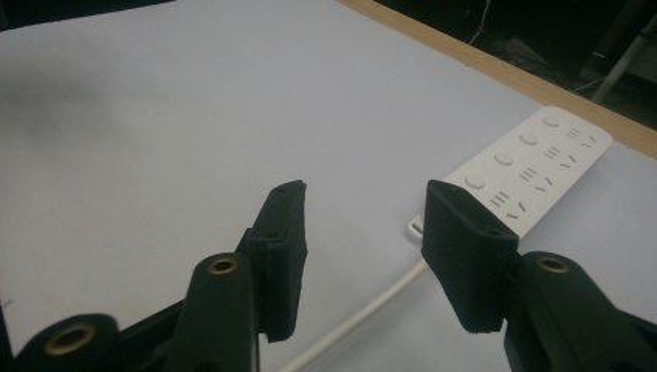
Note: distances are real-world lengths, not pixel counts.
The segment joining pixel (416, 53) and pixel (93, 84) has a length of 39.0 cm.
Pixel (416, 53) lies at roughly 45.2 cm from the camera.
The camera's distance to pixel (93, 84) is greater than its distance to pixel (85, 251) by 13.4 cm.
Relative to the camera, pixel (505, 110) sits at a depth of 37.3 cm.
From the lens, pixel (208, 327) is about 5.3 cm away.
